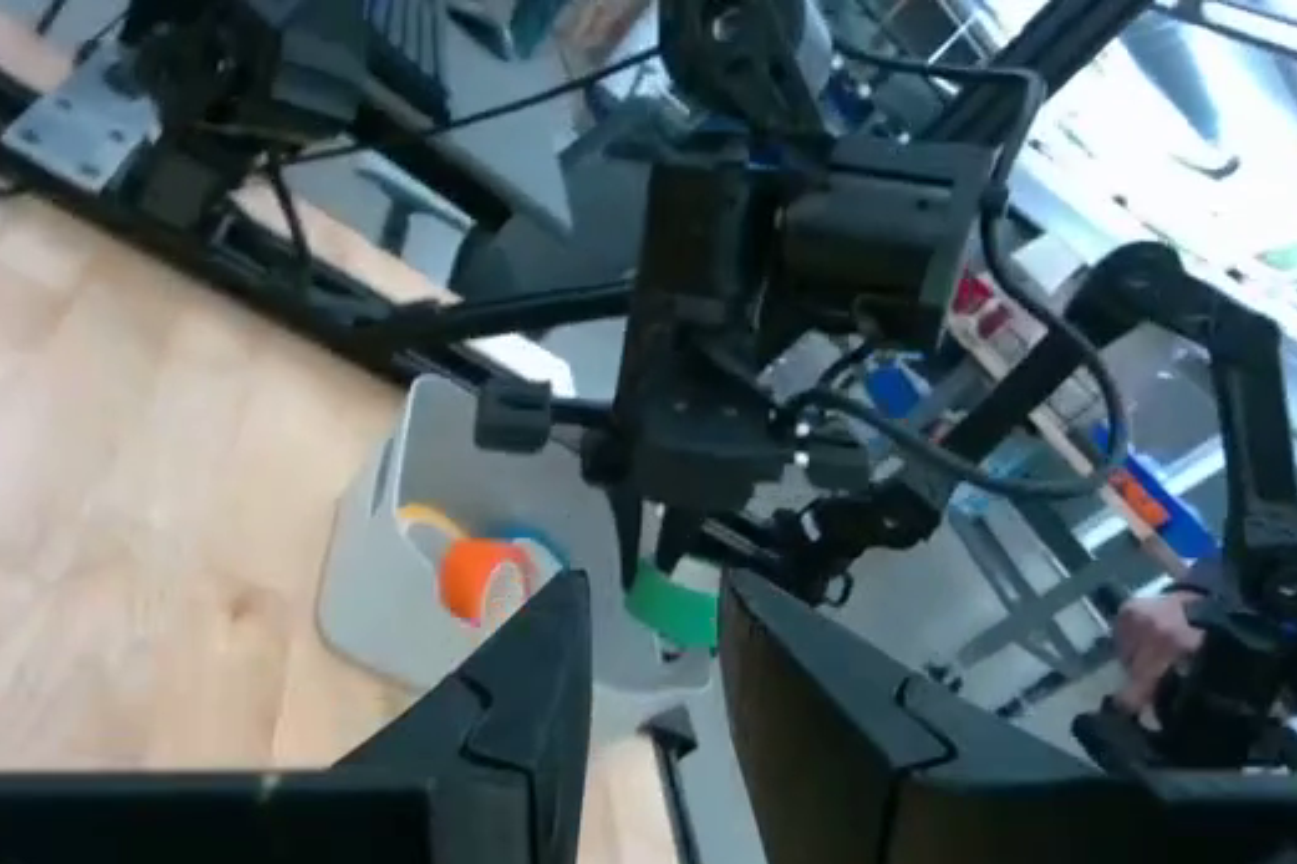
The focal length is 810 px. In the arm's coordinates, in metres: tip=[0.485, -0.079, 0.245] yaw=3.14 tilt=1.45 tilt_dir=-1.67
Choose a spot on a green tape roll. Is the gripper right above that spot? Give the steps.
Green tape roll: pixel (673, 608)
Going straight down, the gripper lands: below the picture
Error right in the picture ~ 0.145 m
Error up in the picture ~ 0.222 m
Picture right, in the arm's axes = (cos(yaw), sin(yaw)) = (cos(3.14), sin(3.14)) = (-1.000, 0.002)
Picture up, in the arm's axes = (-sin(yaw), cos(yaw)) = (-0.002, -1.000)
Move = error right * picture right + error up * picture up = 0.145 * (-1.000, 0.002) + 0.222 * (-0.002, -1.000) = (-0.145, -0.222) m
New position = tip + move = (0.485, -0.079) + (-0.145, -0.222) = (0.340, -0.301) m
Length of the move = sqrt((-0.145)**2 + (-0.222)**2) = 0.265 m
Lined up (within 0.02 m)? 0.265 >= 0.02, so no
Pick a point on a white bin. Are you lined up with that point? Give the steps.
White bin: pixel (389, 626)
Going straight down, the gripper lands: below the picture
Error right in the picture ~ 0.031 m
Error up in the picture ~ 0.186 m
Picture right, in the arm's axes = (cos(yaw), sin(yaw)) = (cos(3.14), sin(3.14)) = (-1.000, 0.002)
Picture up, in the arm's axes = (-sin(yaw), cos(yaw)) = (-0.002, -1.000)
Move = error right * picture right + error up * picture up = 0.031 * (-1.000, 0.002) + 0.186 * (-0.002, -1.000) = (-0.031, -0.186) m
New position = tip + move = (0.485, -0.079) + (-0.031, -0.186) = (0.454, -0.265) m
Length of the move = sqrt((-0.031)**2 + (-0.186)**2) = 0.189 m
Lined up (within 0.02 m)? 0.189 >= 0.02, so no
